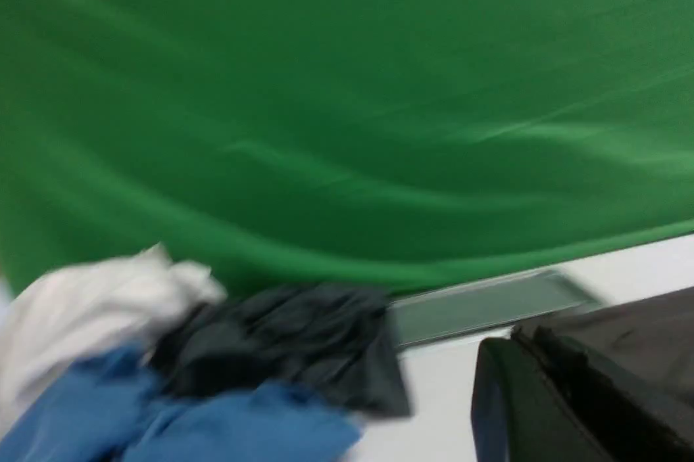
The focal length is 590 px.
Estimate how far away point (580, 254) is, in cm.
69.5
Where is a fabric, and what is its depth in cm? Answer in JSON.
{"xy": [303, 334], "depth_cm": 56.5}
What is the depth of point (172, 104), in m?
0.62
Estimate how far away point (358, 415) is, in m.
0.50
